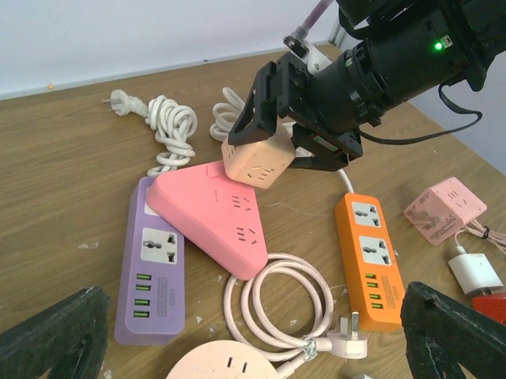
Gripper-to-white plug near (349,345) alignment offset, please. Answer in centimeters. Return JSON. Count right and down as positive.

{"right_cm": 8.4, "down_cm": 16.4}

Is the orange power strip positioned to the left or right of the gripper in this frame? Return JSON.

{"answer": "right"}

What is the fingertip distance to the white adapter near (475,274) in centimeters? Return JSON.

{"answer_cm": 38.1}

